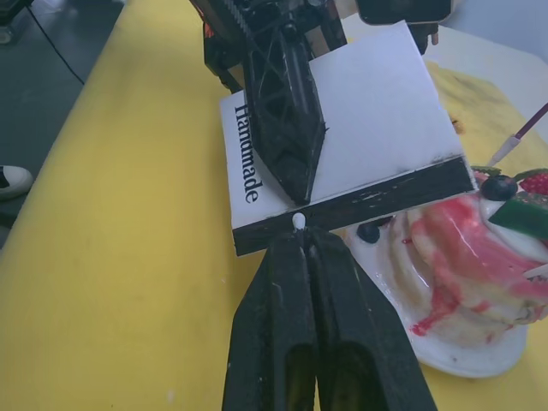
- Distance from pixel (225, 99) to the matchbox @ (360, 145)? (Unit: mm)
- 73 millimetres
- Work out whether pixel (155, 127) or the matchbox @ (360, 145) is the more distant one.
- pixel (155, 127)
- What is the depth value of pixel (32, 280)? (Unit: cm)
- 15 centimetres
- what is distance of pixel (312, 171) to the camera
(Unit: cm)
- 12 centimetres
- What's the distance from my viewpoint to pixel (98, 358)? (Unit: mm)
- 136 millimetres
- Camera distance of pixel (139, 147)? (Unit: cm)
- 22 centimetres
